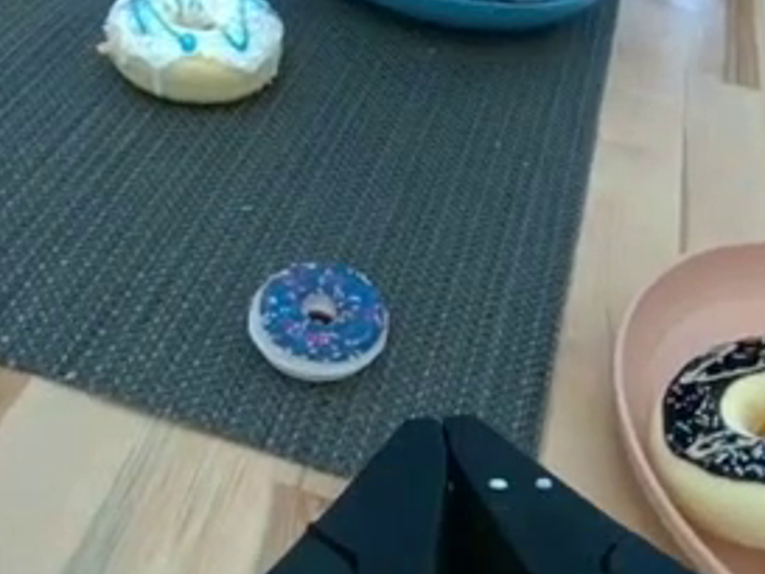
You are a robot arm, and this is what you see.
If this photo were flipped horizontally, left to right, would the blue donut at (323, 320) be on the right or left side of the white donut at (194, 32)?
left
If you reflected this image in a mirror held along its side edge, would the reflection show the blue donut at (323, 320) to the right or left of the white donut at (194, 32)?
left
